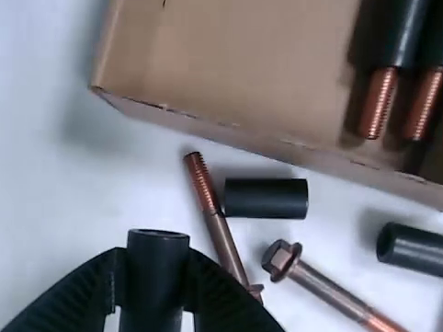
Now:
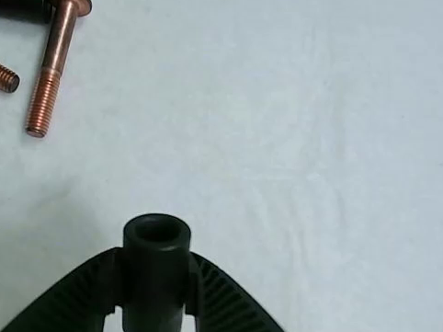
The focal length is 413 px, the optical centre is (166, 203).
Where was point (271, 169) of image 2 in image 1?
out of view
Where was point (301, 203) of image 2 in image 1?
out of view
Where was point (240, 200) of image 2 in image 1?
out of view
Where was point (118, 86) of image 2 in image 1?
out of view
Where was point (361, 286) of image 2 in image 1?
out of view
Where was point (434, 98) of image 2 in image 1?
out of view
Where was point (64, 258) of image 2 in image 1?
out of view
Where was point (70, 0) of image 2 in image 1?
out of view
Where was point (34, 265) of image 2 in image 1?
out of view
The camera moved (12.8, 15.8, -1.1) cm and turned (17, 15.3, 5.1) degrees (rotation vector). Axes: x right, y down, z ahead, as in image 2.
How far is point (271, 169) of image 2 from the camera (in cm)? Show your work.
Match in image 1: out of view, so can't triangulate
Estimated depth ≈ 19.1 cm
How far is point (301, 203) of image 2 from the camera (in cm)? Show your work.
Match in image 1: out of view, so can't triangulate
Estimated depth ≈ 18.8 cm
